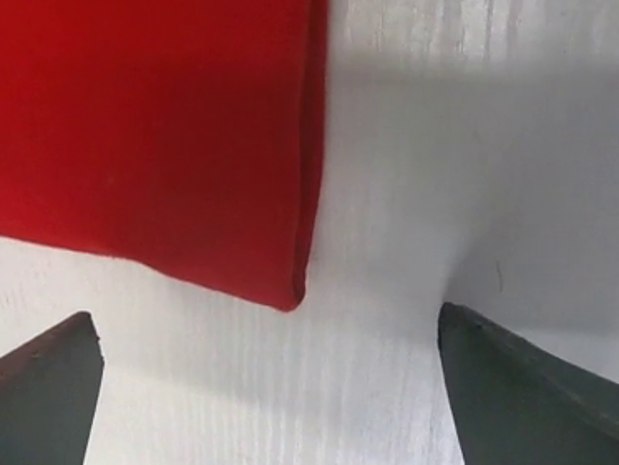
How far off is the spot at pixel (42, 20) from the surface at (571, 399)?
Somewhere around 5.7 inches.
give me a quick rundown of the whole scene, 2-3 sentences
A piece of red fabric, possibly folded, comes in from the upper left with one corner pointing down toward the middle of the view. It's lying on a pale, whitish surface with faint streaks and some soft shadows. Two dark gripper fingers show at the bottom left and bottom right, open with nothing between them.
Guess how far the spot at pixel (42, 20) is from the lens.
Approximately 6.3 inches.
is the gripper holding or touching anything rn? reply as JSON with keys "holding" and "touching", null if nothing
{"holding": null, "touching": null}
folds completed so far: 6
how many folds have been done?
6 folds so far
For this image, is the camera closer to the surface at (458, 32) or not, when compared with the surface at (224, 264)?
Yes
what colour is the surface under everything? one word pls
White
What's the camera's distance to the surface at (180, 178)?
Estimated at 6.3 inches.
